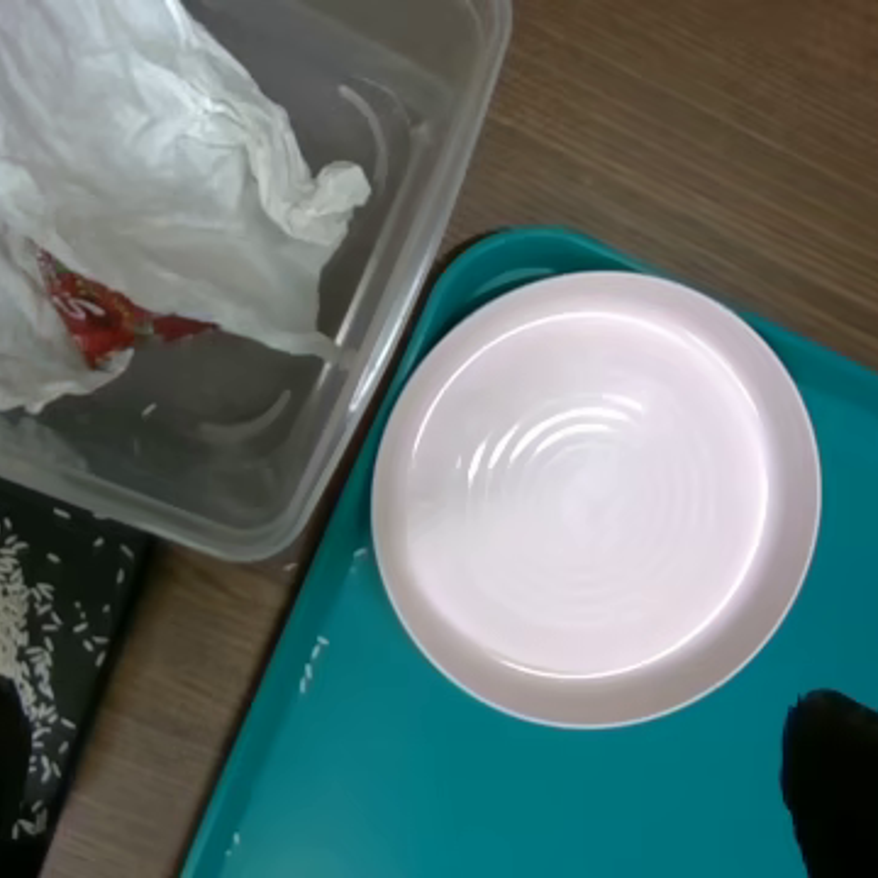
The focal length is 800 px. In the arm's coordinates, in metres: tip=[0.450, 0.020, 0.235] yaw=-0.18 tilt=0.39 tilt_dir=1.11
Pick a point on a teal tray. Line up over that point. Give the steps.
Teal tray: at (389, 781)
Spot straight below the gripper: (344, 479)
Error right in the picture: about 0.020 m
Error up in the picture: about -0.133 m
Picture right, in the arm's axes = (cos(yaw), sin(yaw)) = (cos(-0.18), sin(-0.18)) = (0.984, -0.179)
Picture up, in the arm's axes = (-sin(yaw), cos(yaw)) = (0.179, 0.984)
Move = error right * picture right + error up * picture up = 0.020 * (0.984, -0.179) + (-0.133) * (0.179, 0.984) = (-0.004, -0.134) m
New position = tip + move = (0.450, 0.020) + (-0.004, -0.134) = (0.446, -0.114) m
Distance to move = sqrt((-0.004)^2 + (-0.134)^2) = 0.134 m
Lined up to begin with (within 0.02 m)? 0.134 >= 0.02, so no
